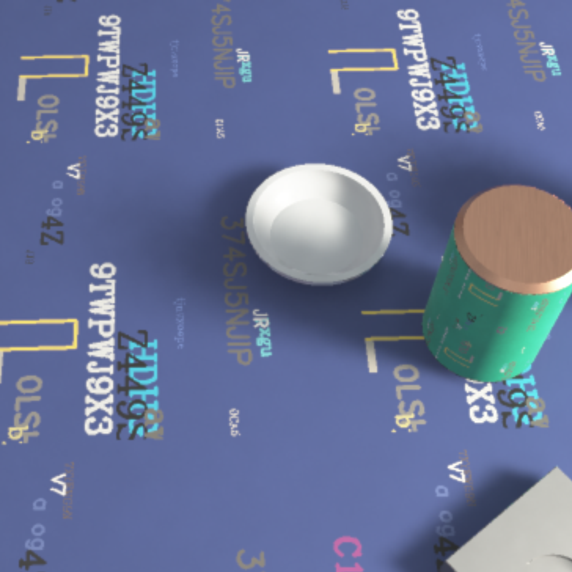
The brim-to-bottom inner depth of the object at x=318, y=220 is 1.7 centimeters.
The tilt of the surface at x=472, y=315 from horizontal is 90 degrees.
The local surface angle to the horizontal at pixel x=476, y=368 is 90 degrees.
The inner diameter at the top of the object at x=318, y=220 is 8.7 centimeters.
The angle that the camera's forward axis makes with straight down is 33 degrees.
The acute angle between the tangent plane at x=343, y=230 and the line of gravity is 90 degrees.
